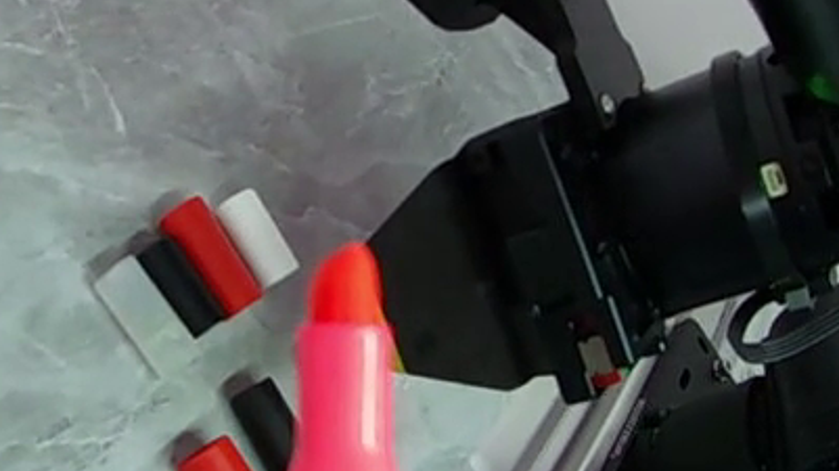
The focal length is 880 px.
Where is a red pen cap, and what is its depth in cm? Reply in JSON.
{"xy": [193, 227], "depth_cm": 27.0}
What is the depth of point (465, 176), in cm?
21.9
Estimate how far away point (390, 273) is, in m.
0.234
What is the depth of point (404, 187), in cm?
35.9
